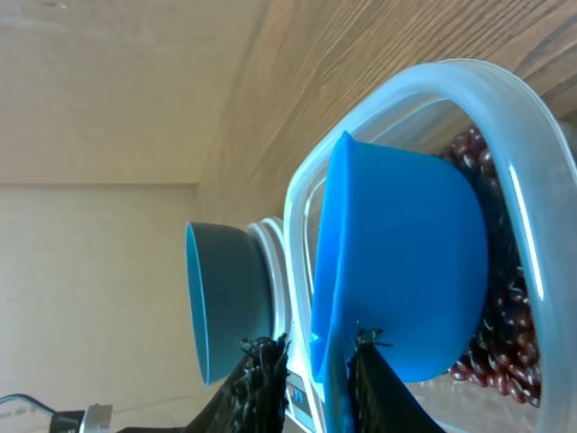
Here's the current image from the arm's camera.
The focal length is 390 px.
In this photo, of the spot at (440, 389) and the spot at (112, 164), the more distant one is the spot at (112, 164).
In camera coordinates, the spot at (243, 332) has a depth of 36cm.
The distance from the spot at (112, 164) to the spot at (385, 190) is 99cm.
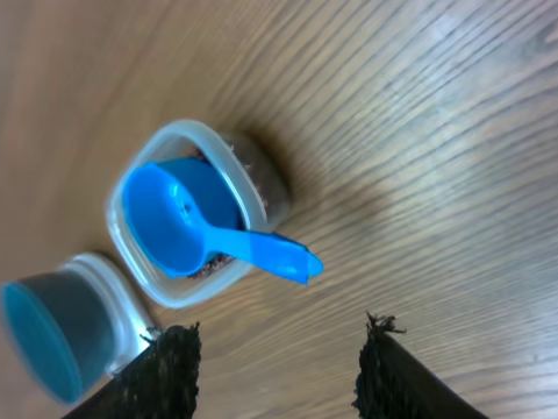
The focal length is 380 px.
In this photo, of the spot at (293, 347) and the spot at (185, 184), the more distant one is the spot at (293, 347).
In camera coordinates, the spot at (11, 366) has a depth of 95cm.
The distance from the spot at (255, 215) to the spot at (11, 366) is 104cm.
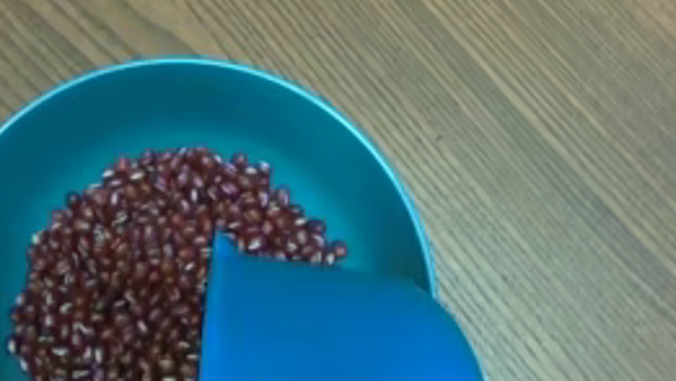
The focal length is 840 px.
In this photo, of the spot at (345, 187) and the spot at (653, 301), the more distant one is the spot at (653, 301).
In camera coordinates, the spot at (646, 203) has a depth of 40cm.
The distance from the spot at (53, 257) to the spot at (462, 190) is 18cm.
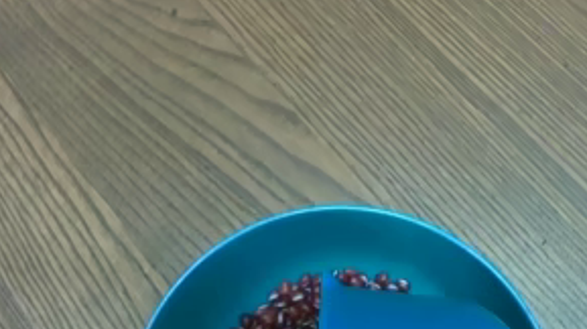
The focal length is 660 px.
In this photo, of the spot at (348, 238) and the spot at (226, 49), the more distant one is the spot at (226, 49).
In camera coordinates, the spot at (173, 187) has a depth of 39cm.
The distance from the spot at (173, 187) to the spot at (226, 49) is 9cm.
